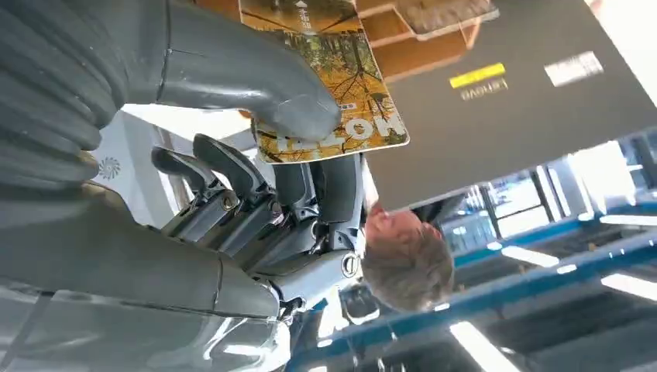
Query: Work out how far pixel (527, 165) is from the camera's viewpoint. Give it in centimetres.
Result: 40.7 centimetres
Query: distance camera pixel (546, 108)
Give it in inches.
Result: 16.6 inches
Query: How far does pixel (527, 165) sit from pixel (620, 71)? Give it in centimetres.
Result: 17.5 centimetres
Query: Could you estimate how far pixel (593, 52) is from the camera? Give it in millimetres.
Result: 433 millimetres
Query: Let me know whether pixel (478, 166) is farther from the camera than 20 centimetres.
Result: yes
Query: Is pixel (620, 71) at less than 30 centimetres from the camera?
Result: no
